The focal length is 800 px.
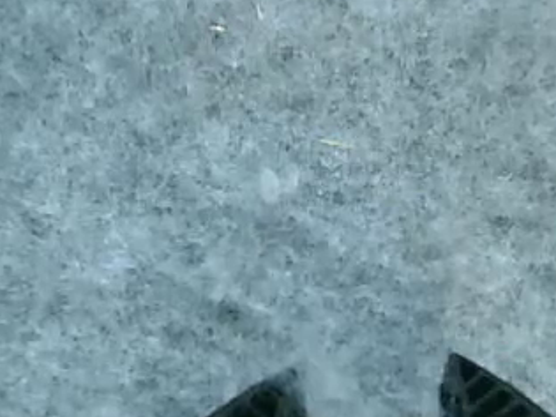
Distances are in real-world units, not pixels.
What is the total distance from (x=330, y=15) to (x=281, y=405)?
0.214 ft

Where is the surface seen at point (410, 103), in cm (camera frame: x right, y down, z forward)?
(2.2, -1.7, 13.3)

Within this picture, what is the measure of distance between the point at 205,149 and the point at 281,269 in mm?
24

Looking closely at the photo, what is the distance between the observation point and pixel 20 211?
139 millimetres

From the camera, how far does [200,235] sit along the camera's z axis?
135 mm

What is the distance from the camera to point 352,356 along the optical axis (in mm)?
129

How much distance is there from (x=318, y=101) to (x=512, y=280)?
44mm

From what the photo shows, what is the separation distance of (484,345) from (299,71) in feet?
0.18

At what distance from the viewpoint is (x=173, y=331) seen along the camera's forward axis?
133 millimetres

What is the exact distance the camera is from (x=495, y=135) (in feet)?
0.43

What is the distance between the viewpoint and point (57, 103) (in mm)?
141

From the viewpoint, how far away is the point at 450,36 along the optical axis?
133mm

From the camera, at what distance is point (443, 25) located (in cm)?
13.4

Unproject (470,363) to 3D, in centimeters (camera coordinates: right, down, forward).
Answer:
(3.0, 2.4, 12.1)

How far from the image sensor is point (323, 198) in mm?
133

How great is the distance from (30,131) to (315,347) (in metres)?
0.06

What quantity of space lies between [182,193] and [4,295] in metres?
0.03

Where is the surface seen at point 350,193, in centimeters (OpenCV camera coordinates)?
(1.2, -0.3, 13.2)
